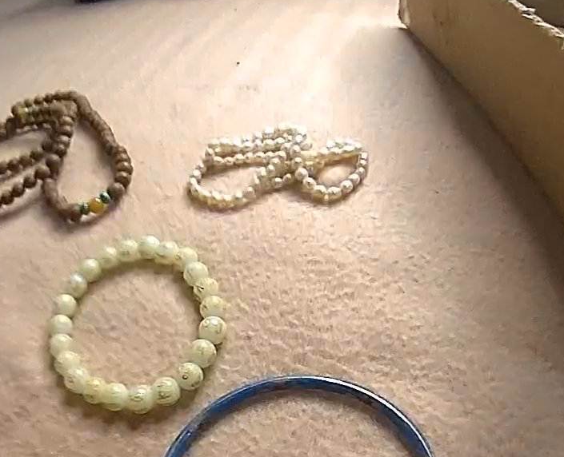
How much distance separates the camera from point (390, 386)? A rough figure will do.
12 cm
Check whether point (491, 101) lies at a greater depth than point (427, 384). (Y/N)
Y
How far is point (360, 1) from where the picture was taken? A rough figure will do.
32 cm
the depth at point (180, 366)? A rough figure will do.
13 cm
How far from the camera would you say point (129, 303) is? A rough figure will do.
15 cm
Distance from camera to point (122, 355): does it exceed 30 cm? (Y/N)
N
